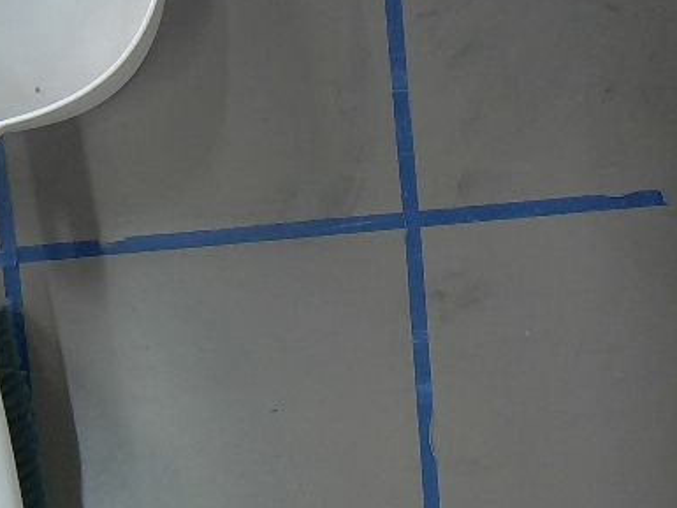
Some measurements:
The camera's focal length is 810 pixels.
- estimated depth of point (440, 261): 19 in
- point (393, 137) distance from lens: 19 in
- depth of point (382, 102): 19 in
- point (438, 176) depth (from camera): 19 in
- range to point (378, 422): 20 in
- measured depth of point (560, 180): 19 in
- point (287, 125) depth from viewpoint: 19 in
